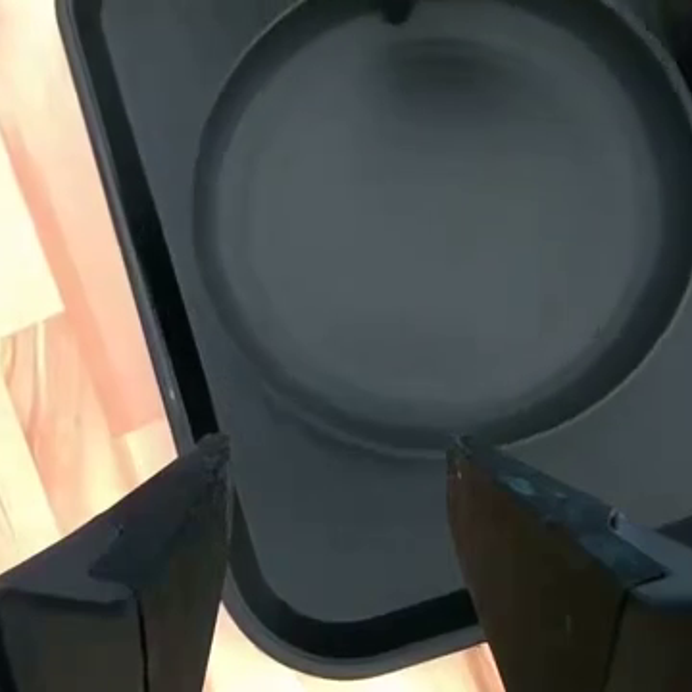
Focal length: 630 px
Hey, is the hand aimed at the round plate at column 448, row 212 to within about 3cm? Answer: no
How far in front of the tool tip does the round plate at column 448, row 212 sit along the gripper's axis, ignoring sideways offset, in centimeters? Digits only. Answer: 25.5
